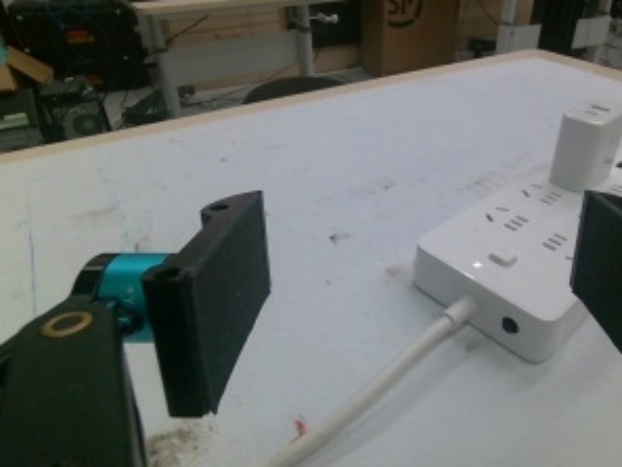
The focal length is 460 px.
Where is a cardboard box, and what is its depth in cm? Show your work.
Pixel: (409, 15)
Edge pixels: (362, 17), (454, 21)
Size in the image = √((454 - 362)² + (21 - 17)²) = 92 px
Physical size ≈ 56.3 cm
Distance = focal length × physical size / size in the image = 460 × 56.3 / 92 = 281.5 cm
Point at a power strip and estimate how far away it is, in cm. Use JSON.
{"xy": [493, 256], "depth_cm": 24.4}
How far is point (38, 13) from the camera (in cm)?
219.8
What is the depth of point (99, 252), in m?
0.293
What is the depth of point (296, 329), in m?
0.241
